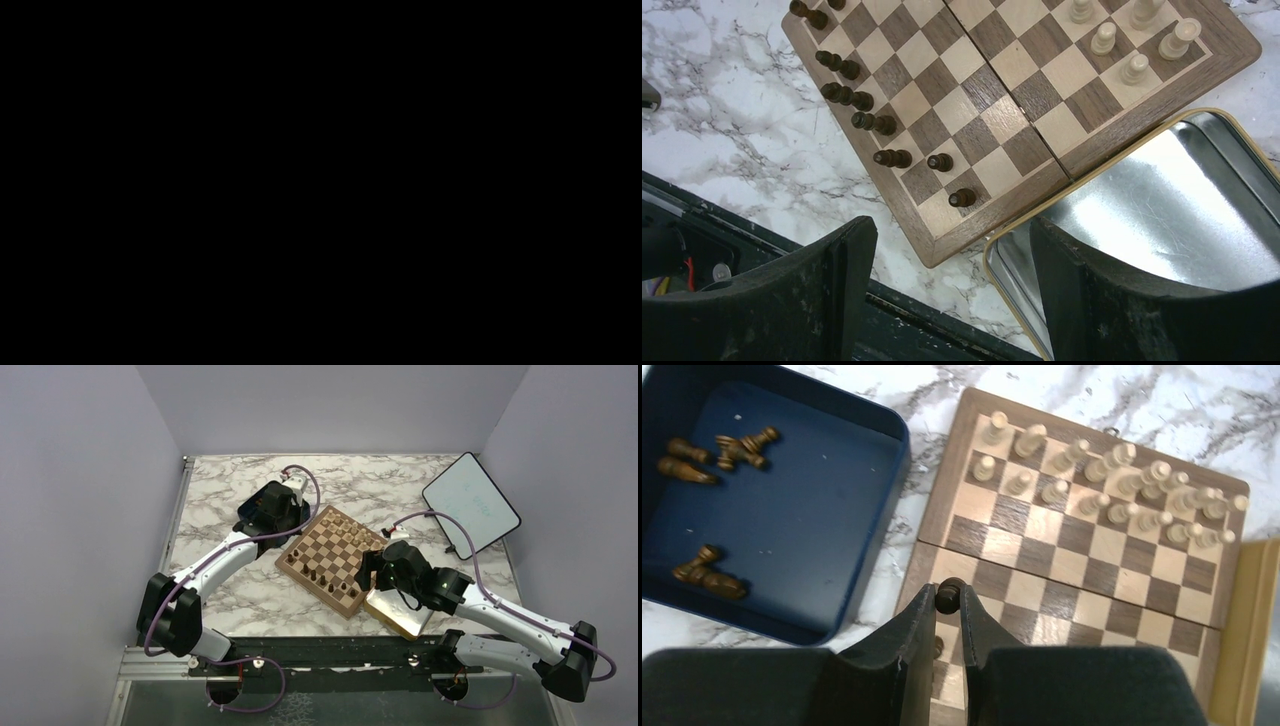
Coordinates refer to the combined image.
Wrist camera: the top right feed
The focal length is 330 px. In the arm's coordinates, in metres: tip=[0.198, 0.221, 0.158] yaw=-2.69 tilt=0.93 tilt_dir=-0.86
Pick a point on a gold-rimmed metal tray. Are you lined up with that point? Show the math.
Gold-rimmed metal tray: pixel (1161, 203)
Where the gripper would land if lowered straight down: (1005, 207)
Offset right in the picture ≈ 0.115 m
Offset up in the picture ≈ 0.003 m
Picture right, in the arm's axes = (cos(yaw), sin(yaw)) = (cos(-2.69), sin(-2.69)) = (-0.900, -0.436)
Picture up, in the arm's axes = (-sin(yaw), cos(yaw)) = (0.436, -0.900)
Move = offset right * picture right + offset up * picture up = 0.115 * (-0.900, -0.436) + 0.003 * (0.436, -0.900) = (-0.102, -0.053) m
Target = tip + move = (0.198, 0.221) + (-0.102, -0.053) = (0.096, 0.168) m
Distance to move = sqrt((-0.102)^2 + (-0.053)^2) = 0.115 m
Lined up (within 0.02 m)? 0.115 >= 0.02, so no
